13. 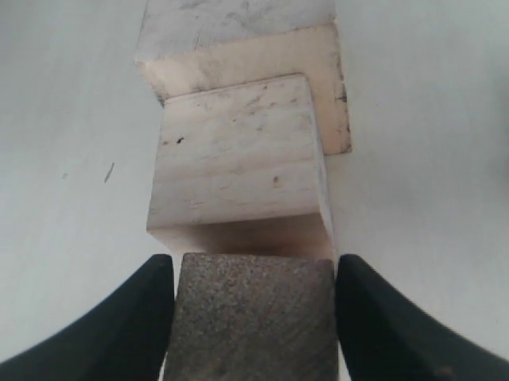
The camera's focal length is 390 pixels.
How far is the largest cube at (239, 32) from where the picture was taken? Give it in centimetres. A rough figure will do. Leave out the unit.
13

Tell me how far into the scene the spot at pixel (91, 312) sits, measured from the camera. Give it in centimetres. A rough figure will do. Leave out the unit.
8

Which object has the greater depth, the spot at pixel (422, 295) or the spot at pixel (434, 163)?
spot at pixel (434, 163)

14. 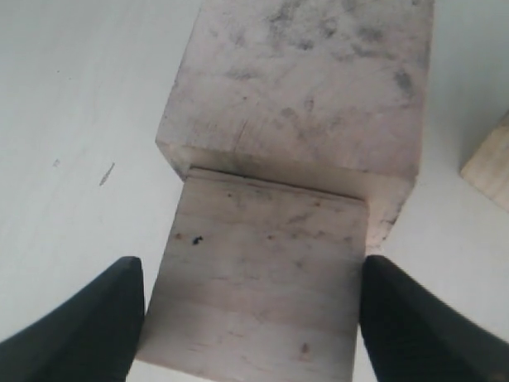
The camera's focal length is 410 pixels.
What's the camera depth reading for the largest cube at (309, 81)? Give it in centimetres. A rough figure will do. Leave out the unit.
12

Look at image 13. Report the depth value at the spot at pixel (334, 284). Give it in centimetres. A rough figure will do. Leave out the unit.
10

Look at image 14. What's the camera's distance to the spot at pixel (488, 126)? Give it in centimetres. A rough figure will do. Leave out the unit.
19

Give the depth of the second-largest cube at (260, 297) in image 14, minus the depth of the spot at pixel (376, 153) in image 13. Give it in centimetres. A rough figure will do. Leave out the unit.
-7

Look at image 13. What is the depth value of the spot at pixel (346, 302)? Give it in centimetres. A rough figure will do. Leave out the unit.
10

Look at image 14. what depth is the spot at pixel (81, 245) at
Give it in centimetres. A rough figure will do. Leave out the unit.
20

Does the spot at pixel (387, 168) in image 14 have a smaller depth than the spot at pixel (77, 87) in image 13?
yes

